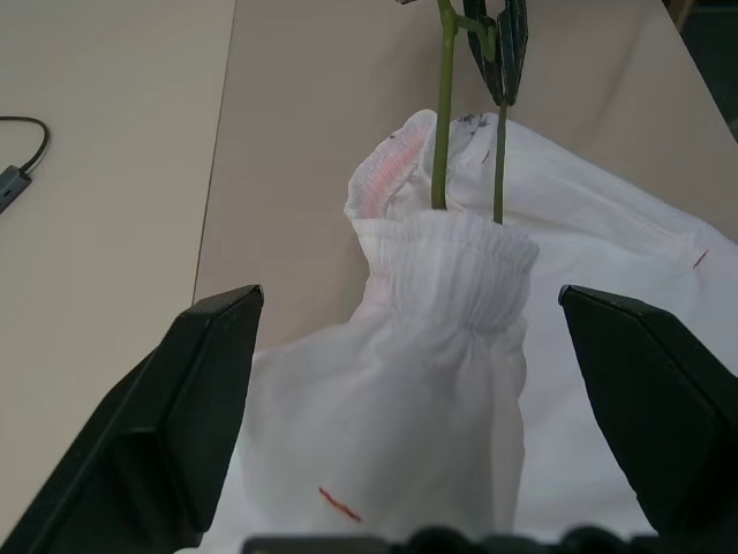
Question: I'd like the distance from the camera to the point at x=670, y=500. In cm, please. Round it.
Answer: ~7 centimetres.

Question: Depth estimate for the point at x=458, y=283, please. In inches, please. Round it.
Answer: ~4 inches.

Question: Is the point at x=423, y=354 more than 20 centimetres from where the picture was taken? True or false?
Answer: False.

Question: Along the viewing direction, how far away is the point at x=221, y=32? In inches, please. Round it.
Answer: ~18 inches.

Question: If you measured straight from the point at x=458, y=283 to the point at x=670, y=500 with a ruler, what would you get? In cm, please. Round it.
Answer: ~6 centimetres.

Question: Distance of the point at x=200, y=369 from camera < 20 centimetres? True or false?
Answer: True.

